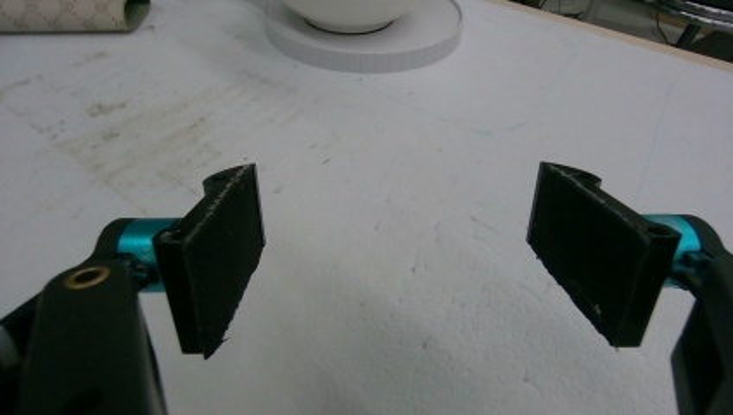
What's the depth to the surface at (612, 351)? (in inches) The camera is 5.6 inches from the surface at (612, 351).
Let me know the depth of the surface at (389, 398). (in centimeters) About 12.9 centimeters from the camera.
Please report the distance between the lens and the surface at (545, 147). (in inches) 8.7 inches or so.
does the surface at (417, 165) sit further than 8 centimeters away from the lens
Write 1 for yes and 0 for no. 1
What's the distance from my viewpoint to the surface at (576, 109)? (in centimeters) The surface at (576, 109) sits about 24.9 centimeters away.
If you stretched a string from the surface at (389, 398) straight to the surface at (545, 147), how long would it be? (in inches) The distance is about 6.6 inches.
